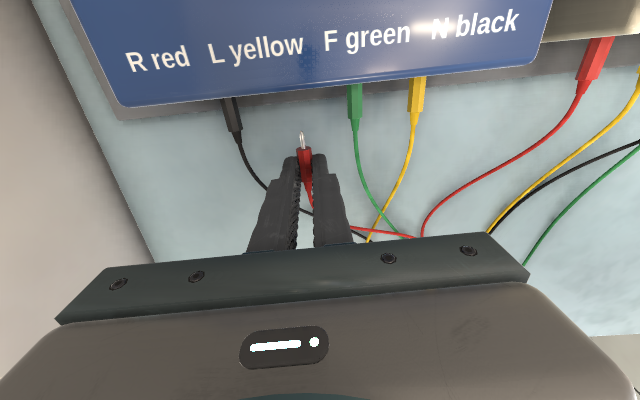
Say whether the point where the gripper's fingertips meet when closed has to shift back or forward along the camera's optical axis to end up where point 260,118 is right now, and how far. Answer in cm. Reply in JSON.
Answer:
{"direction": "forward", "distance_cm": 2.6}

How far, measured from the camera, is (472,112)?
238mm

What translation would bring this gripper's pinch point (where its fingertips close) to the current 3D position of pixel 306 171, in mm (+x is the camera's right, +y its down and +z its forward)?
(1, 4, -10)

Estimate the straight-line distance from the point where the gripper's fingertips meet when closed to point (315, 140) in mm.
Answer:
51

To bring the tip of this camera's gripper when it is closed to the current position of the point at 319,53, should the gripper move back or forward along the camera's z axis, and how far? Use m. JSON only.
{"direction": "back", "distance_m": 0.078}

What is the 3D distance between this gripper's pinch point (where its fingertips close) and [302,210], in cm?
6.7

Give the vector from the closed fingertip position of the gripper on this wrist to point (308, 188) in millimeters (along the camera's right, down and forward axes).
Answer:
(2, 17, 1)

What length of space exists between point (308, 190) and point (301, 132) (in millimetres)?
50

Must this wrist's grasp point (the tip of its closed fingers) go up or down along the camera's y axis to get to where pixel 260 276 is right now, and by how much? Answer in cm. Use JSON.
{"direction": "down", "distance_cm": 5.0}

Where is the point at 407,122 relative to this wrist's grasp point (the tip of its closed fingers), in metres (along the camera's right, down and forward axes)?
(0.099, -0.050, 0.033)

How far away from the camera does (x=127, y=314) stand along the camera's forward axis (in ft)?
0.21

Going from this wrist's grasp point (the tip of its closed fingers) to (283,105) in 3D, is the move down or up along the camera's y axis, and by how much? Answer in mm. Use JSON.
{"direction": "up", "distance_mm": 62}

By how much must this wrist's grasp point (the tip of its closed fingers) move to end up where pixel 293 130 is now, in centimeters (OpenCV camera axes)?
(-1.5, -4.2, 3.2)

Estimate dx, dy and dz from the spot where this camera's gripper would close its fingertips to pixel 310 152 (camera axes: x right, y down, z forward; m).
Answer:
(0.004, -0.011, -0.014)

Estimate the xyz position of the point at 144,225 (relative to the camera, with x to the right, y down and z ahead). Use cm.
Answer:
(-20.8, 3.0, 28.5)

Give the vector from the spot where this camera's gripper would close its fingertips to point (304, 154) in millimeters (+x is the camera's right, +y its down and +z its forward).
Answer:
(0, -9, -17)

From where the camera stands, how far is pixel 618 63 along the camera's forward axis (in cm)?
21.4

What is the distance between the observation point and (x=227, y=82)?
0.13 meters
